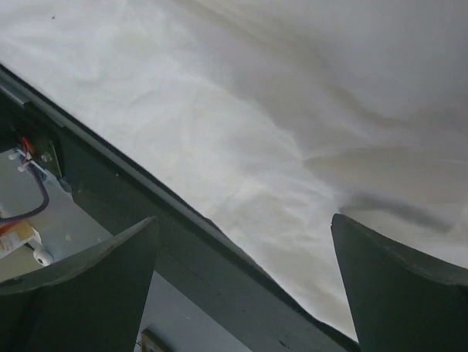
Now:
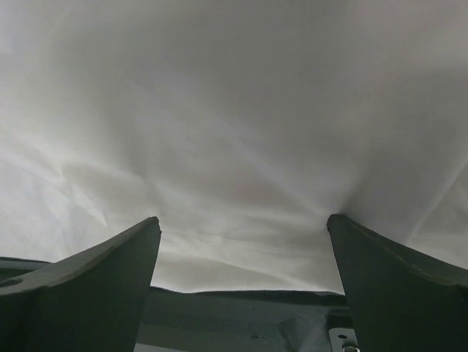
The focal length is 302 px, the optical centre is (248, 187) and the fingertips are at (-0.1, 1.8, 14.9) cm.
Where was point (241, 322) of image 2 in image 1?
[285, 330]
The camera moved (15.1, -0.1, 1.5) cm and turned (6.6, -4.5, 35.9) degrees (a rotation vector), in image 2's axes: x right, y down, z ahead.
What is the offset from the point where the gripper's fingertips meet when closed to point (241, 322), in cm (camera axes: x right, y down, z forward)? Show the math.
Match in image 1: (285, 330)
Lens distortion: small
With the camera's turn undone = (285, 330) rotated by (-6.6, 4.5, -35.9) degrees = (405, 315)
Disparity in x = 405 - 241 = 164 px
Pixels from centre = 405 - 248 = 157 px
Depth = (focal length * move right - pixels from centre * move ahead) / disparity = (302 * 15.1 - 157 * 1.5) / 164 = (4560.2 - 235.5) / 164 = 4324.7 / 164 = 26.4 cm
Right of the camera = (x - centre x) * depth / focal length = (241 - 248) * 26.4 / 302 = -0.6 cm
Down from the camera = (y - centre y) * depth / focal length = (322 - 187) * 26.4 / 302 = 11.8 cm
Offset = (right, down, depth) - fingertips = (-0.6, 11.8, 26.4) - (-0.1, 1.8, 14.9) = (-0.5, 10.0, 11.5) cm
If I closed now, would that point be between the fingertips? no
